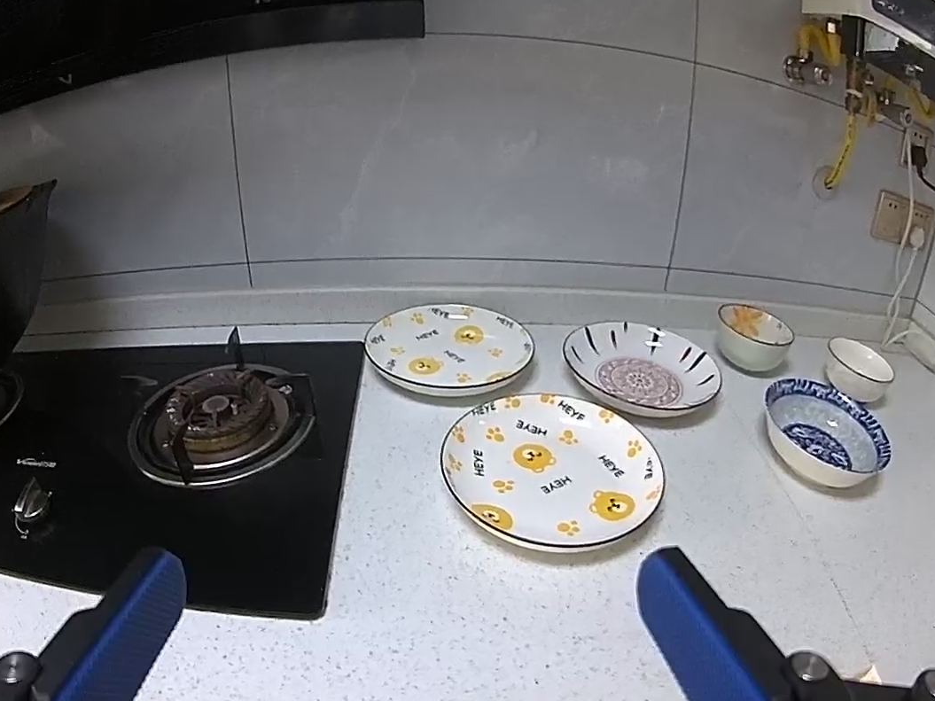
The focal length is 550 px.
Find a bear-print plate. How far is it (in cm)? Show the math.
Position in the image: (550, 471)
Edge pixels: (442, 446), (661, 498)
Size in the image = sqrt((661 - 442)^2 + (498 - 446)^2) = 225 px
Actual size ≈ 20.2 cm
Distance = focal length * actual size / size in the image = 550 * 20.2 / 225 = 49.4 cm
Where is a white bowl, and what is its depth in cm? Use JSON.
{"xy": [870, 379], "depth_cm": 52.7}
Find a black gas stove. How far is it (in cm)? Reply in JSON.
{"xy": [210, 455], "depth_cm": 49.2}
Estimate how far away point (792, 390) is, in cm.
53.5
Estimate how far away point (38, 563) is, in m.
0.380
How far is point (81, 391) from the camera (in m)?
0.604
